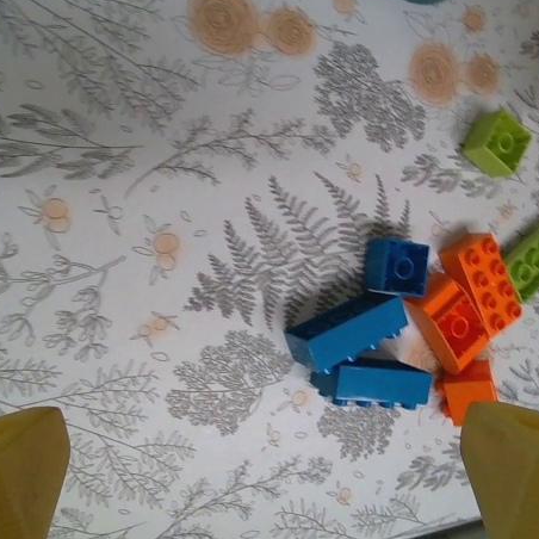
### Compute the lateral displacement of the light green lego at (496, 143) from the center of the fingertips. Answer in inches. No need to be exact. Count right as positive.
6

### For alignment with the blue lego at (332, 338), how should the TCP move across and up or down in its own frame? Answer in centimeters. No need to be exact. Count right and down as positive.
4, 8

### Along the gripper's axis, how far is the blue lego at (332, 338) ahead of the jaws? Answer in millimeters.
136

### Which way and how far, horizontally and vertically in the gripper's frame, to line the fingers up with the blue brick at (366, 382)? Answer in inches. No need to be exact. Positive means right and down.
2, 4

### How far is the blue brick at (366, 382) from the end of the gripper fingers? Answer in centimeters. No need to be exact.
18

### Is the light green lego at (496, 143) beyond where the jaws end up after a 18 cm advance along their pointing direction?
Yes.

